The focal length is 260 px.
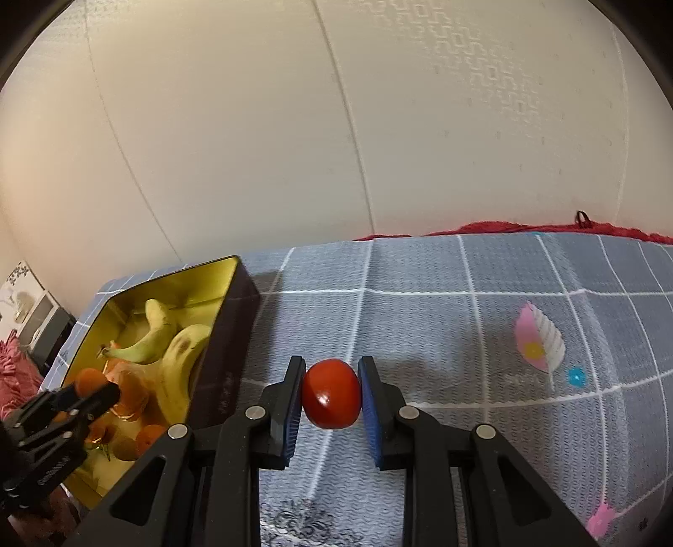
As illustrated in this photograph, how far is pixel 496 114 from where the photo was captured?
186 millimetres

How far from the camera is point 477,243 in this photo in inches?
9.87

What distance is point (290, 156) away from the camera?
11.25 inches

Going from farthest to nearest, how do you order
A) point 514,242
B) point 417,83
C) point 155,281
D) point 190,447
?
point 155,281 > point 514,242 > point 417,83 > point 190,447

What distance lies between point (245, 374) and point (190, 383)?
0.190ft

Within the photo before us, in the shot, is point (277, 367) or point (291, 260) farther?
point (291, 260)

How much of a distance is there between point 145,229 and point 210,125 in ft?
0.954

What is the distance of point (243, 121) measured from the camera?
10.16 inches

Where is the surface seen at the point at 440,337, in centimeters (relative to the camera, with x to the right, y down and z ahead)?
(8.5, 3.4, 18.7)

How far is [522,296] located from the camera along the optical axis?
18.8 centimetres

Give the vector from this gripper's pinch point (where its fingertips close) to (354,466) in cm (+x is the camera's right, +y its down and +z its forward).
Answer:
(1.4, 7.1, 0.5)

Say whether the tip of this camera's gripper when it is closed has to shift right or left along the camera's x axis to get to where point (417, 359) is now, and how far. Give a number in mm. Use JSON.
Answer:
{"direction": "right", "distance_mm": 63}

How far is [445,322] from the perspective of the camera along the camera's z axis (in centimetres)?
19.5

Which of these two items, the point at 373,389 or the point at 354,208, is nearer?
the point at 373,389

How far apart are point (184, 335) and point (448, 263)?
27.3 cm

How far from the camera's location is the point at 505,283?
20.4cm

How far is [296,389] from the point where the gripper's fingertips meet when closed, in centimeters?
3.9

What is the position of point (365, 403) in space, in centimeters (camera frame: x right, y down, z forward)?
(1.3, 4.2, 9.2)

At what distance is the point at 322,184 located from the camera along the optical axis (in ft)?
1.005

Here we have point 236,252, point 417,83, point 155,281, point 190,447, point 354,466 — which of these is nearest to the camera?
point 190,447

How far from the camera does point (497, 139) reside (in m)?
0.207

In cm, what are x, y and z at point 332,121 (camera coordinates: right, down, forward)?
(0.2, -19.3, 24.5)

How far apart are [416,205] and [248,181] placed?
22.6cm

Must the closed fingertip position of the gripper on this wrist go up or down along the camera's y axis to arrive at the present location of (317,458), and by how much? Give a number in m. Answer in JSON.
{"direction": "down", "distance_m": 0.070}

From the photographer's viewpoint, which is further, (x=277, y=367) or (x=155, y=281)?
(x=155, y=281)

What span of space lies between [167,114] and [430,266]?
41.2cm

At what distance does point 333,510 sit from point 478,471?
113 mm
